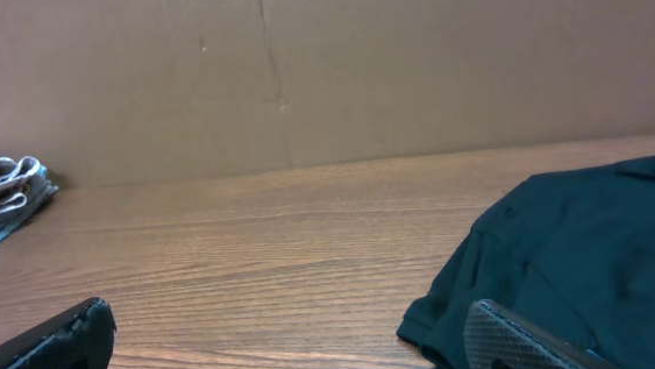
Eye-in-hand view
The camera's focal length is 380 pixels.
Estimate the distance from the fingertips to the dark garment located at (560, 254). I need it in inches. 12.6
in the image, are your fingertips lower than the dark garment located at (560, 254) yes
